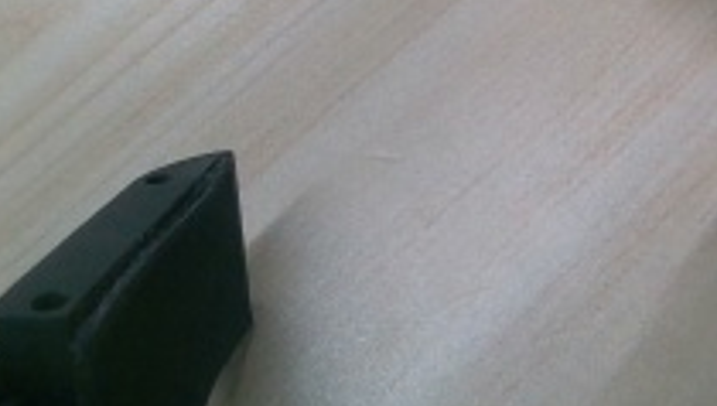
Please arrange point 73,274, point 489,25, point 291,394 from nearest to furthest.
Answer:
1. point 73,274
2. point 291,394
3. point 489,25

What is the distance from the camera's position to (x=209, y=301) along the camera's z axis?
8.3 centimetres

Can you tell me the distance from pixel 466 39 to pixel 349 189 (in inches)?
1.28

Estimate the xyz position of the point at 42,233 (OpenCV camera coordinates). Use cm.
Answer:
(-4.5, 0.4, 11.4)

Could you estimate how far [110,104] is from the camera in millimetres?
122

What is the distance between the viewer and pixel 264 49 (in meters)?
0.12

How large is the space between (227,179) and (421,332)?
0.110 ft

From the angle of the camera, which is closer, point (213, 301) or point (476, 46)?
point (213, 301)

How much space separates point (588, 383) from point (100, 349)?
0.197ft

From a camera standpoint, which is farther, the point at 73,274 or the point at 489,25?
the point at 489,25

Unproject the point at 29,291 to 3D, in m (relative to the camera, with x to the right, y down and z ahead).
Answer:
(-0.027, 0.007, 0.067)

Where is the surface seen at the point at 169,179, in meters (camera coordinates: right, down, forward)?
(-0.021, -0.003, 0.086)

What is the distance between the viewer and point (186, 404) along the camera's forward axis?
0.263 feet

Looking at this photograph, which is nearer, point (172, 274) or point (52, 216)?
point (172, 274)

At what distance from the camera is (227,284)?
0.09 meters

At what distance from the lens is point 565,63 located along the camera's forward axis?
0.12 metres

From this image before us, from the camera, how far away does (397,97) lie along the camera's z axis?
0.12 meters

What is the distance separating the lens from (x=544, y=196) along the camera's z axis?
4.19 inches

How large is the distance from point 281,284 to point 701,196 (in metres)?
0.06

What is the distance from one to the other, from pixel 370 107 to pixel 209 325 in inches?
1.85

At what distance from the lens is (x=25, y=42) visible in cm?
13.0

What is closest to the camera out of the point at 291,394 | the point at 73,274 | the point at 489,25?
the point at 73,274
